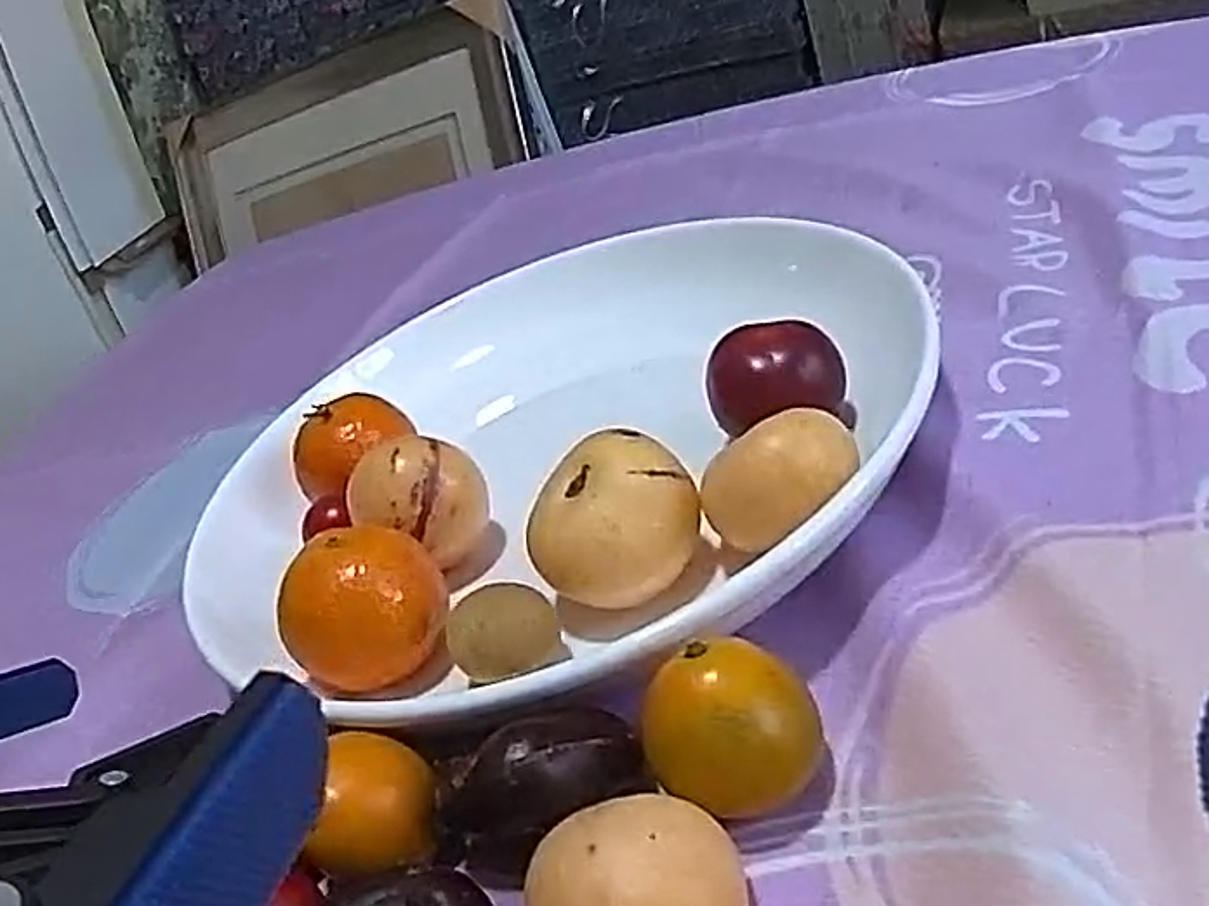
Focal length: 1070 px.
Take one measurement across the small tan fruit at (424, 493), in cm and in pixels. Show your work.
True size ≈ 4.4 cm
Endpoints: (359, 459), (487, 526)
Size in pixels = √((487 - 359)² + (526 - 459)²) = 144 px
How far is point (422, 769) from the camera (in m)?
0.226
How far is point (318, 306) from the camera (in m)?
0.626
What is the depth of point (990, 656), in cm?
23.9
